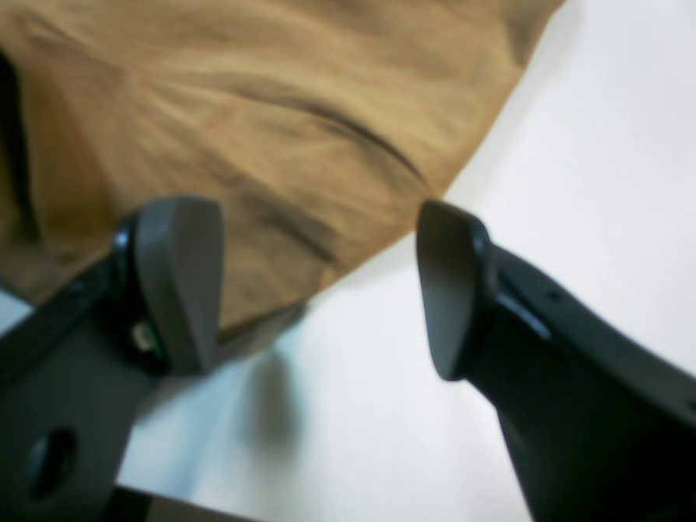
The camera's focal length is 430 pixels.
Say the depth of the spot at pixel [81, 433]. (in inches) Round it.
3 in
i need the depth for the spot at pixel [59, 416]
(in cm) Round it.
6 cm
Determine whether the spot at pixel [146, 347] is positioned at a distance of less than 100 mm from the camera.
yes
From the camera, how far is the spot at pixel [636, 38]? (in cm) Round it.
20 cm
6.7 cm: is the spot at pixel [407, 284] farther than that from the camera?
yes
